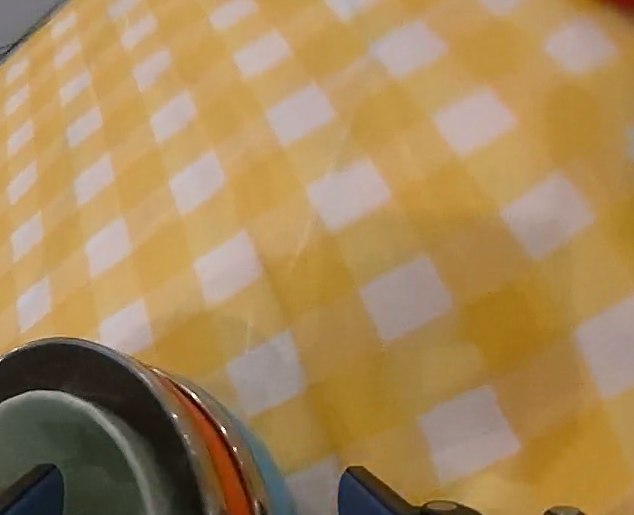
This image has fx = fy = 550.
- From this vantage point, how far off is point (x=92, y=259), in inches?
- Approx. 11.3 inches
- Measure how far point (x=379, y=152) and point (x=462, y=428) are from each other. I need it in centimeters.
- Approx. 11.9 centimeters
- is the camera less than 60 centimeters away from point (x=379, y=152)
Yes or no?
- Yes
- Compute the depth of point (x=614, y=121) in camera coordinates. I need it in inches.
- Approx. 7.8 inches
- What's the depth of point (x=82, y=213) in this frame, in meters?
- Approx. 0.308 meters
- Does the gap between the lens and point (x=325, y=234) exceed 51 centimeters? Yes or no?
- No
